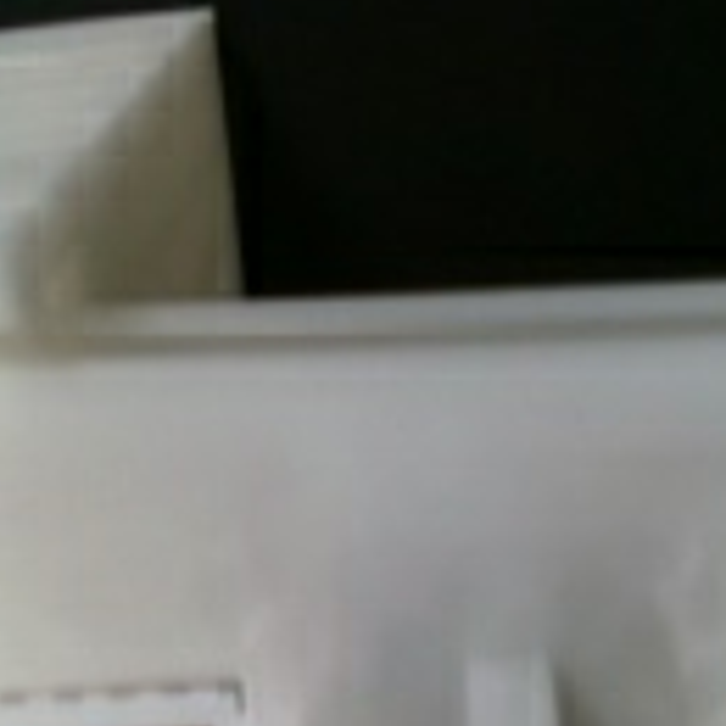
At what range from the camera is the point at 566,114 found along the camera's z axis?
0.12 m

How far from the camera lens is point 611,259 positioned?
12.7cm

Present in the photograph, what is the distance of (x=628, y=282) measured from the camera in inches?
5.01

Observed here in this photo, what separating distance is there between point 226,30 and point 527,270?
4.7cm

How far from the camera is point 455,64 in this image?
0.405ft

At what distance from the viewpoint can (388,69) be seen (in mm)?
125

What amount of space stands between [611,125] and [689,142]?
1.1 cm

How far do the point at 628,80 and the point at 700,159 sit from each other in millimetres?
12

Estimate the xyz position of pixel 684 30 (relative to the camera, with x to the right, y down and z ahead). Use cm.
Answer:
(4.4, -2.6, 11.9)

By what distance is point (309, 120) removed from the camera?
0.13 metres

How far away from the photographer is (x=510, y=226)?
128mm

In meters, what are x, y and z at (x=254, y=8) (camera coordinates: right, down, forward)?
(-0.015, -0.028, 0.125)

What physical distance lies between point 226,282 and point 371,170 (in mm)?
23

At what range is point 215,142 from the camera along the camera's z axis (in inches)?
5.03

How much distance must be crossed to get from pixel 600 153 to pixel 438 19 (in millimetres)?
25

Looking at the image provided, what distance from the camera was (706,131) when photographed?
0.12 metres

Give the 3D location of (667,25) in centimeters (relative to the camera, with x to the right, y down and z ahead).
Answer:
(4.2, -2.6, 11.9)
